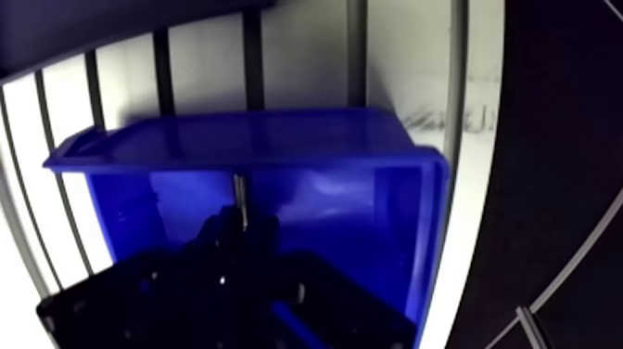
* **distance from camera to the surface at <576, 214>:** 1124 millimeters
* **distance camera to the surface at <453, 266>:** 202 millimeters
* **depth diff the surface at <598, 266> - the surface at <175, 135>:** 1082 millimeters
